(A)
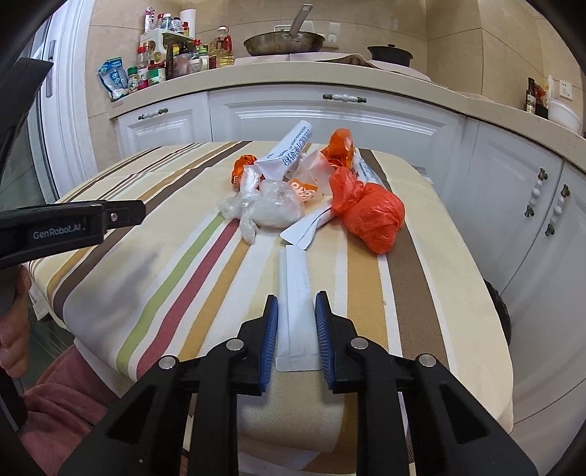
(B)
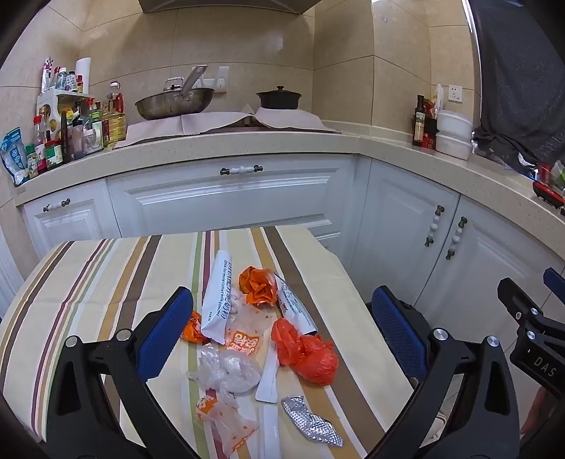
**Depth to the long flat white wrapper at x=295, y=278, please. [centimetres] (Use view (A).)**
13.7

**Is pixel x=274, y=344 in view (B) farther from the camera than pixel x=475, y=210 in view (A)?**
No

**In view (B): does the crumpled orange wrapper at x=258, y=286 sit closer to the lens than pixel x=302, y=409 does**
No

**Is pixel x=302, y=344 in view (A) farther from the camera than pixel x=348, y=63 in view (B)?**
No

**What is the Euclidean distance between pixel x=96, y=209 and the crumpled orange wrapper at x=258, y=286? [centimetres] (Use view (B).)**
53.4

